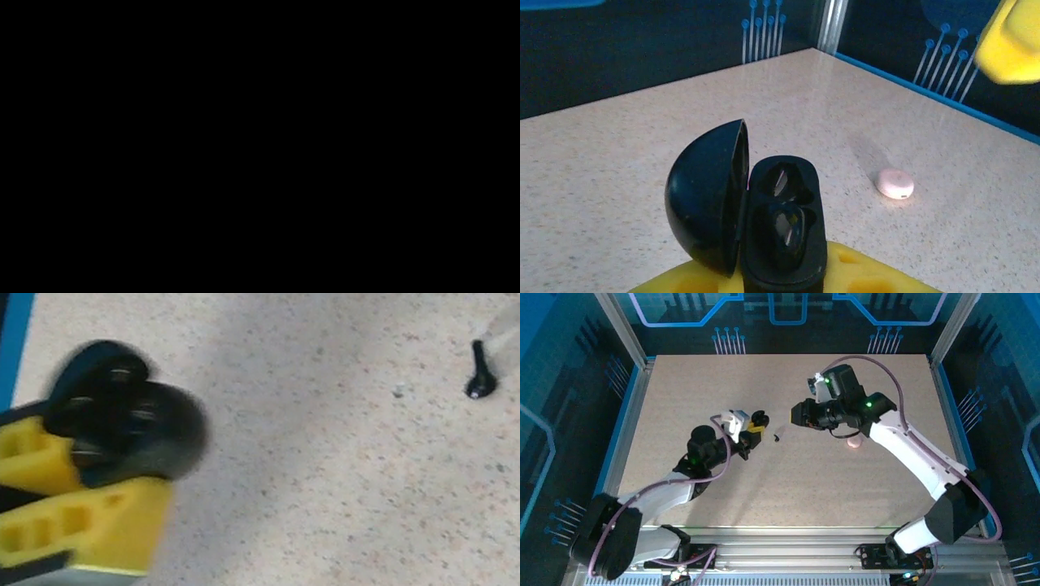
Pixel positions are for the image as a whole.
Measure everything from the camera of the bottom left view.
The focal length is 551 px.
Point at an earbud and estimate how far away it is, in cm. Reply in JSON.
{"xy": [481, 376], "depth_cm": 28.9}
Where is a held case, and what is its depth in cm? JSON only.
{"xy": [126, 424], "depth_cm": 16.8}
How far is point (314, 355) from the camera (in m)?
0.370
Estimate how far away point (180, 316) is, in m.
0.462
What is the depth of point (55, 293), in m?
0.598
